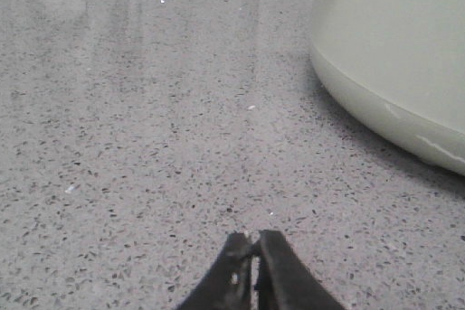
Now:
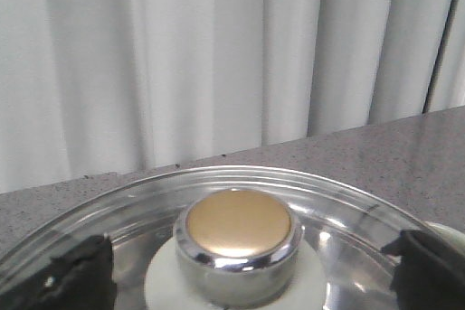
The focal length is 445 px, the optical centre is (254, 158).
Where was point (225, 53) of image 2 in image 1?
out of view
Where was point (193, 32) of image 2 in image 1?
out of view
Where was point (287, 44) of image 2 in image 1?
out of view
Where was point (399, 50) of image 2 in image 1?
out of view
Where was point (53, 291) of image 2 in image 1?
on the gripper
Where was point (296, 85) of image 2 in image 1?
out of view
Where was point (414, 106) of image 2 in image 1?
out of view
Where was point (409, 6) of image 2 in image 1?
out of view
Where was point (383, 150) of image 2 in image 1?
out of view
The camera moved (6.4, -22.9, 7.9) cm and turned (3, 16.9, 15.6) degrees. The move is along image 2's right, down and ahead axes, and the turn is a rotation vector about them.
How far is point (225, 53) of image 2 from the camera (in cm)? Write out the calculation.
In image 1: out of view, so can't triangulate
Depth ~ 51.6 cm
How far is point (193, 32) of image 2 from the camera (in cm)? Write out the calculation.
In image 1: out of view, so can't triangulate
Depth ~ 49.2 cm
